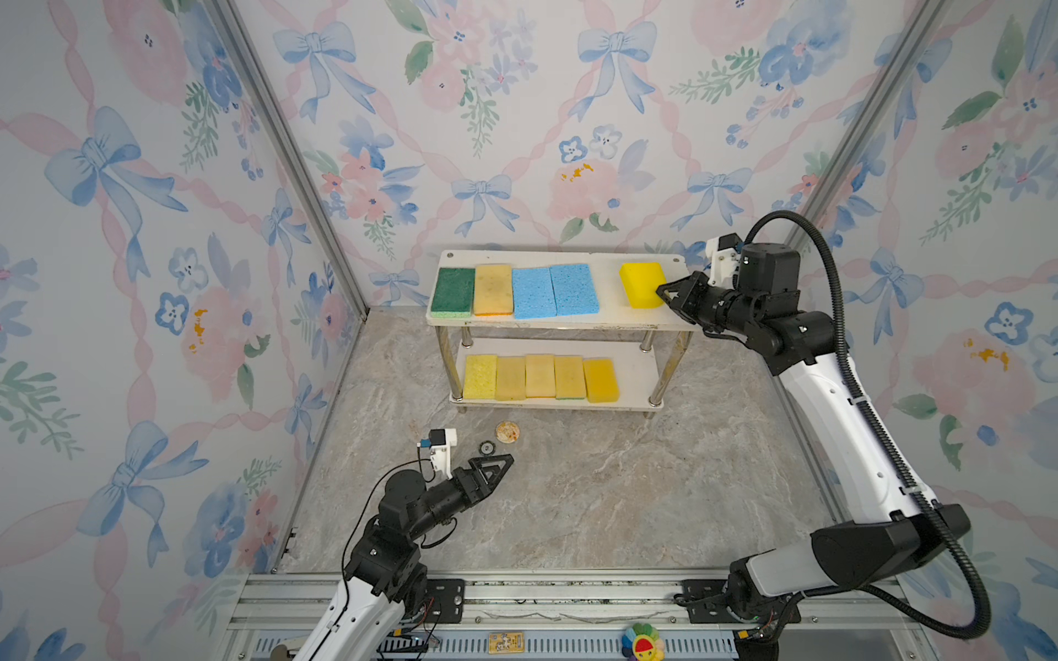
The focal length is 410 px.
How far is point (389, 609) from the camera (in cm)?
61.9
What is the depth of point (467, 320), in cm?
73.1
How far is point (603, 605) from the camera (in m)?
0.765
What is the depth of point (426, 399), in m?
1.037
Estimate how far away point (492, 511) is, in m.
0.863
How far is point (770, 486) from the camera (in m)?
0.897
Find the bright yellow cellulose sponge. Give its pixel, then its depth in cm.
(481, 380), 97.6 cm
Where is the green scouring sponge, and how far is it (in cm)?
(454, 290), 74.9 cm
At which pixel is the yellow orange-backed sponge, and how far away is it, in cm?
(540, 384), 96.3 cm
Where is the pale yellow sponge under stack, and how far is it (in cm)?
(492, 295), 74.4 cm
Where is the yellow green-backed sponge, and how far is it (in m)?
(568, 369), 0.989 m
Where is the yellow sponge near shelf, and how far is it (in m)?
(602, 385), 0.963 m
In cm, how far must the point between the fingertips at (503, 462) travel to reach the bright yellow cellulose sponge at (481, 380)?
26.9
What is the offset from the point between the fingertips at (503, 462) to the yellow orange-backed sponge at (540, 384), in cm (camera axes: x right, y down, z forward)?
6.9, -12.8, 20.9
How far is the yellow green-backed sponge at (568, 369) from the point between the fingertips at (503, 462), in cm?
31.6
